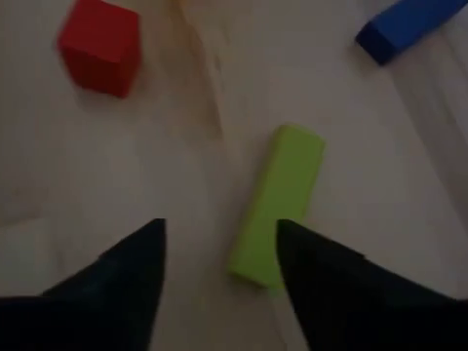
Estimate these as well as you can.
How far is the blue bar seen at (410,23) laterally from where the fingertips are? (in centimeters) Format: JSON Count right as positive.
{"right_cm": 11}

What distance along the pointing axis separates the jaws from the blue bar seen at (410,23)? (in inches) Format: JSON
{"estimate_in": 4}

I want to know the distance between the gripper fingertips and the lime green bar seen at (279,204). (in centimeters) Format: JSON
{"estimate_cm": 5}

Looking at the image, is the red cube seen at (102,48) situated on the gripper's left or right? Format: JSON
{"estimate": "left"}

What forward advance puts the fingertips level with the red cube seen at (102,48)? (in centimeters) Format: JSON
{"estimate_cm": 5}

